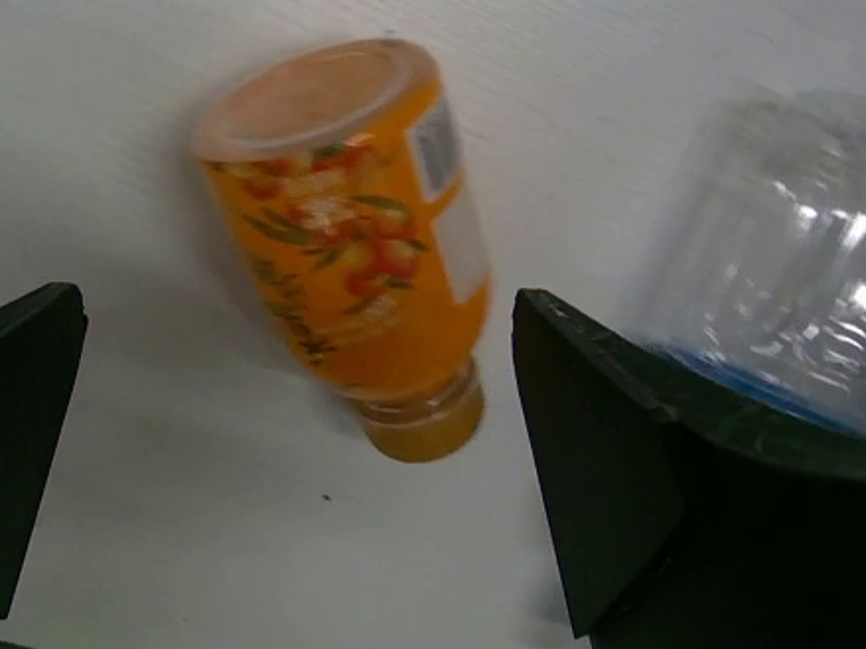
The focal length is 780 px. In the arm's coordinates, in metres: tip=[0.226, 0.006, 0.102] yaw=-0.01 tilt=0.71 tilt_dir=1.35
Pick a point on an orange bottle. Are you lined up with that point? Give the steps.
Orange bottle: pixel (328, 152)
Where the gripper would land, going straight down: (276, 267)
Error right in the image ≈ 0.011 m
Error up in the image ≈ 0.027 m
Image right, in the arm's axes = (cos(yaw), sin(yaw)) = (cos(-0.01), sin(-0.01)) = (1.000, -0.010)
Image up, in the arm's axes = (-sin(yaw), cos(yaw)) = (0.010, 1.000)
Move = error right · image right + error up · image up = 0.011 · (1.000, -0.010) + 0.027 · (0.010, 1.000) = (0.011, 0.027) m
New position = tip + move = (0.226, 0.006) + (0.011, 0.027) = (0.237, 0.033) m
Distance to move = √(0.011² + 0.027²) = 0.029 m
Lined up (within 0.02 m)? 0.029 ≥ 0.02, so no
